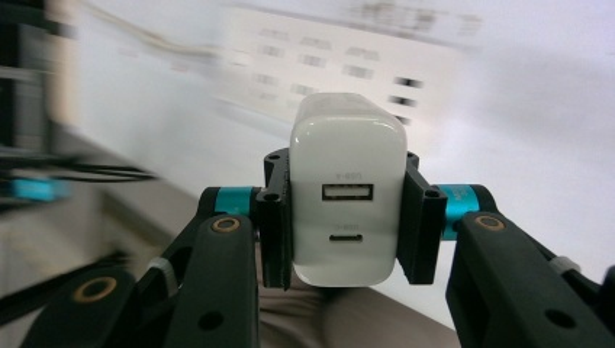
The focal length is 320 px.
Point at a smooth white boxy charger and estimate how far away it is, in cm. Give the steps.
Location: (347, 152)
Opposite edges: (292, 189), (402, 189)
Span in the image = 402 − 292 = 110 px
Physical span ≈ 3.3 cm
Distance = focal length × physical span ÷ span in the image = 320 × 3.3 ÷ 110 = 9.6 cm
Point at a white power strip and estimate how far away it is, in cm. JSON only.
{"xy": [293, 57], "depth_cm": 27.0}
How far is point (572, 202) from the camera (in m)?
0.221
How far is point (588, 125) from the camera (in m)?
0.211
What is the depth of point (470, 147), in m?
0.245
